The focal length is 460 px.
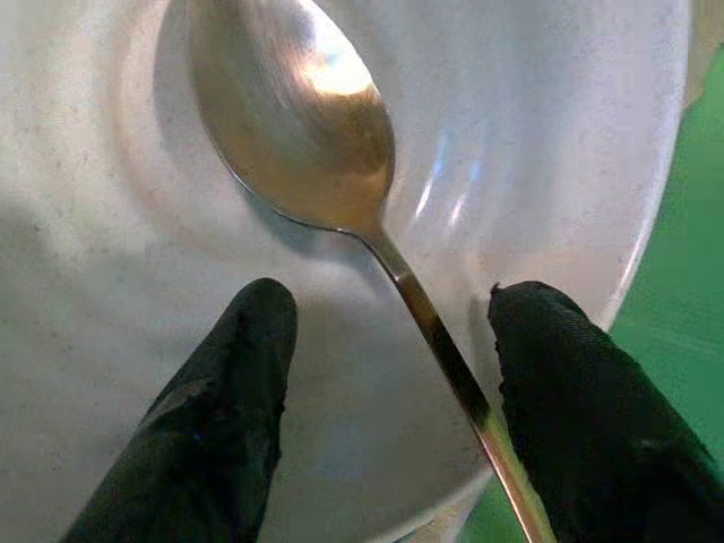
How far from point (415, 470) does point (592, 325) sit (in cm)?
4.3

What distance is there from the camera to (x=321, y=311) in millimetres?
113

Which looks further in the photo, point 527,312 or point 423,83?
point 423,83

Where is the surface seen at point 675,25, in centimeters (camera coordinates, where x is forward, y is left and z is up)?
(9.8, -6.7, 5.1)

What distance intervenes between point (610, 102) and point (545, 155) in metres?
0.018

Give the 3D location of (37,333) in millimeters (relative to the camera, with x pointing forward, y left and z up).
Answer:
(93, 65, -14)

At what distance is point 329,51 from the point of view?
0.351 feet

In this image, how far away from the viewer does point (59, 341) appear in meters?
0.095

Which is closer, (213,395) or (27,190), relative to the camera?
(213,395)

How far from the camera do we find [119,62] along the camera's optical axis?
0.321 feet

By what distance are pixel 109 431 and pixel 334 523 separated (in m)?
0.048

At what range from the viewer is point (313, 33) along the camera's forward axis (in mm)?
105

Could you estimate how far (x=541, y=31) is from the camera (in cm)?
10.9

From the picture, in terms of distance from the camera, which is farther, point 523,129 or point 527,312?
point 523,129

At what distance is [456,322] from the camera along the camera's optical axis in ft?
0.357

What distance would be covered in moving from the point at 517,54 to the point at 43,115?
107mm

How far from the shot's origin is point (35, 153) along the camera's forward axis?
9.6cm
